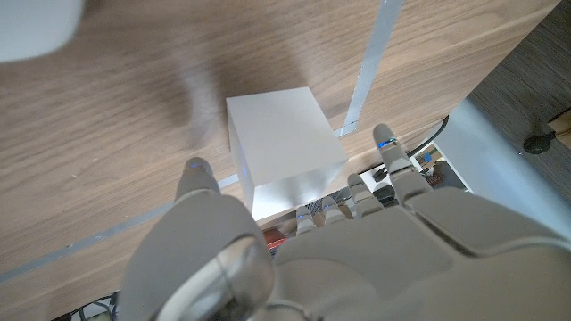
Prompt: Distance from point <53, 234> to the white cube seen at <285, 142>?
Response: 23.8 centimetres

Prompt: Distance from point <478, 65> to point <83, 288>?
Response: 67.6 centimetres

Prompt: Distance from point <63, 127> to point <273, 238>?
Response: 78.4 centimetres

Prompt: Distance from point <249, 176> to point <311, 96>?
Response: 7.7 centimetres

